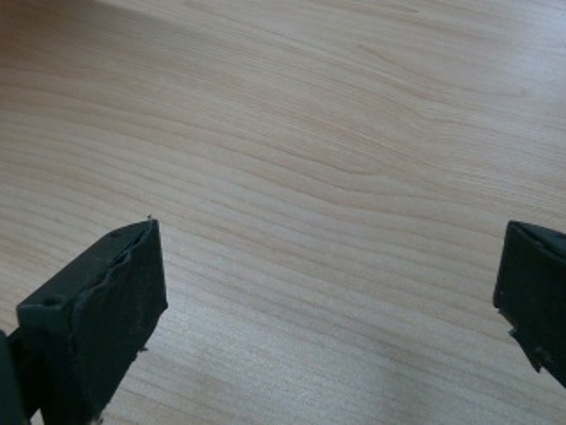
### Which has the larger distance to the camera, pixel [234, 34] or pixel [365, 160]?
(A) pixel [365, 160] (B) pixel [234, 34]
B

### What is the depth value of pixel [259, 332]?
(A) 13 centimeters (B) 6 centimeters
A

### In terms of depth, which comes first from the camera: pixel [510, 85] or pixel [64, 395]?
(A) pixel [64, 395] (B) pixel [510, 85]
A

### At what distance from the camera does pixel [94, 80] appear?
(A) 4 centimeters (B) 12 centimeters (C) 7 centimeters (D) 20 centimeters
D

